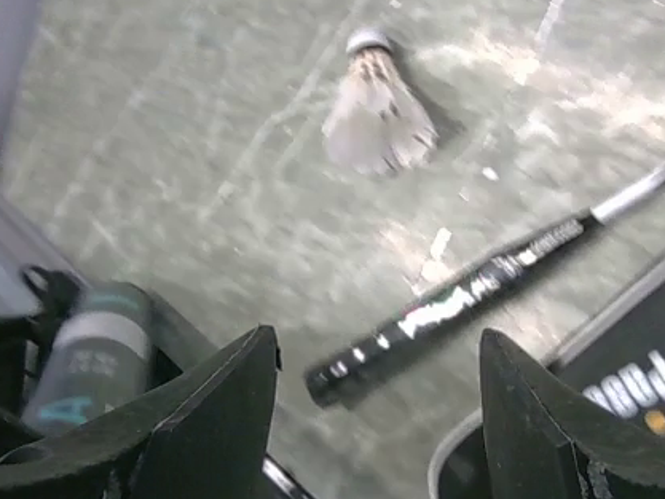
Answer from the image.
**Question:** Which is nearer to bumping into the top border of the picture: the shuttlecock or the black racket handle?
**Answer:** the shuttlecock

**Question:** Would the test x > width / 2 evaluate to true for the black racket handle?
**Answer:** yes

